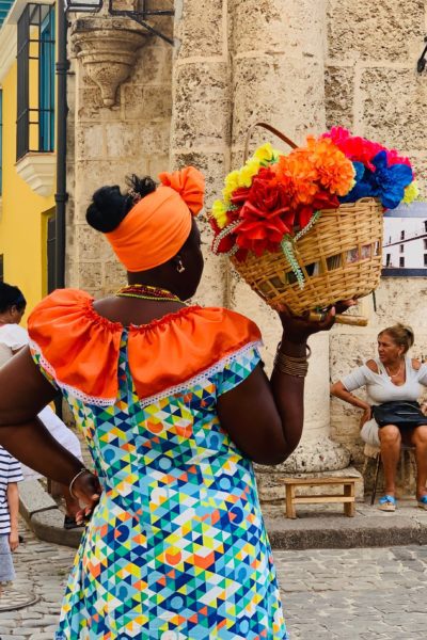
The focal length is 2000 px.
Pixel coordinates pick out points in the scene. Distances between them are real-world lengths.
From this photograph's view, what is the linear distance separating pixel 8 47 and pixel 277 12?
53.0ft

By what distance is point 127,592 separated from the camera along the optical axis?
442cm

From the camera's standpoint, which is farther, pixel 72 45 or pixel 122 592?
pixel 72 45

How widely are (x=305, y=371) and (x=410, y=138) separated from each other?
29.7 ft

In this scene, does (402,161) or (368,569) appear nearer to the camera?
(402,161)

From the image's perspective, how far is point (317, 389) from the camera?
12.9 m

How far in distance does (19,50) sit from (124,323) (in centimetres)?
1993

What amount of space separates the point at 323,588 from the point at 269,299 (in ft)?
17.8

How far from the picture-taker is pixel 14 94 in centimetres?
2806

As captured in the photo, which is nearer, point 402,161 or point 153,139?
point 402,161

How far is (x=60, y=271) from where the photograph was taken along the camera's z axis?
1869cm

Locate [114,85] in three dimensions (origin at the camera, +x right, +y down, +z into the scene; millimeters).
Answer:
(-829, -1967, 16817)

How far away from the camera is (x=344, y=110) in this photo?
1335cm

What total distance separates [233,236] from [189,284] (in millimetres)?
337

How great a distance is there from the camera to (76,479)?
15.8 ft

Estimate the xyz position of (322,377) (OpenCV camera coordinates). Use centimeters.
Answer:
(71, 37, 1293)

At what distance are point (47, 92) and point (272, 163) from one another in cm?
1840

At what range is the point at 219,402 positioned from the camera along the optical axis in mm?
4409

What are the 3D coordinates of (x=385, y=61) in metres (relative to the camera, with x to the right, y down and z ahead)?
(1.15, -1.73, 13.40)

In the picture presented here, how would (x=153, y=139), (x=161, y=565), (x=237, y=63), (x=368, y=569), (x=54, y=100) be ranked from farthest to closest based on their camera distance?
1. (x=54, y=100)
2. (x=153, y=139)
3. (x=237, y=63)
4. (x=368, y=569)
5. (x=161, y=565)

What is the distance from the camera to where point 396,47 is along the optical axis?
13.4m

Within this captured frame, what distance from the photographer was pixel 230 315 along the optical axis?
177 inches

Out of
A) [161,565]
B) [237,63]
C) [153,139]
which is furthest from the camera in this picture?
[153,139]
